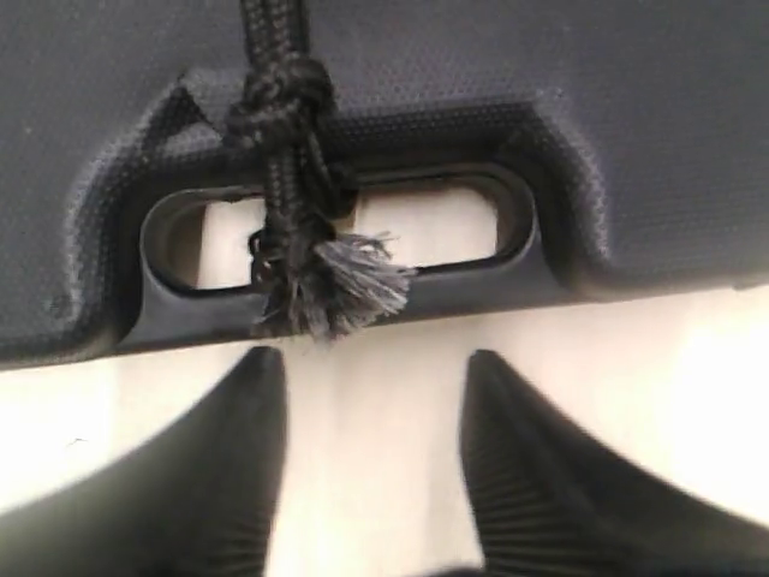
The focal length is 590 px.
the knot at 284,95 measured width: 15 mm
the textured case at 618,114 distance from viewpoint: 129 mm
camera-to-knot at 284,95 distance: 119 mm
